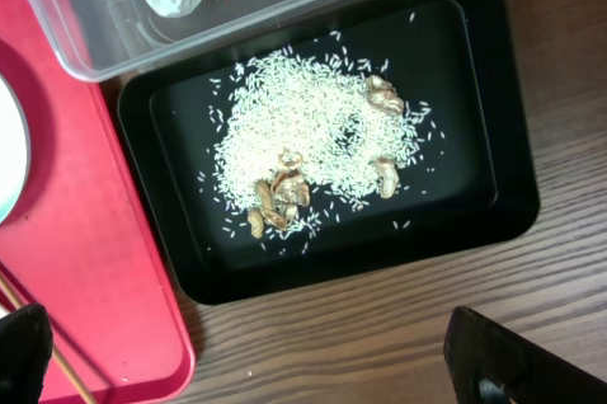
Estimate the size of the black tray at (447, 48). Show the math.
Physical span ≈ 27.9 cm
Edge pixels: (148, 214), (519, 92)
Span in pixels = √((519 − 148)² + (214 − 92)²) = 391 px
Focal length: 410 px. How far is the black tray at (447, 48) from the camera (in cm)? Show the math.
Depth = focal length × physical span ÷ span in pixels = 410 × 27.9 ÷ 391 = 29.3 cm
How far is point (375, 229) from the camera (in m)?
0.336
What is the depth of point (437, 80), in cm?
30.6
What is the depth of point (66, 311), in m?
0.389
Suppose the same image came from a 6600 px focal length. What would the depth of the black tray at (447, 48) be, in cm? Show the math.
Depth = focal length × physical span ÷ span in pixels = 6600 × 27.9 ÷ 391 = 470.9 cm
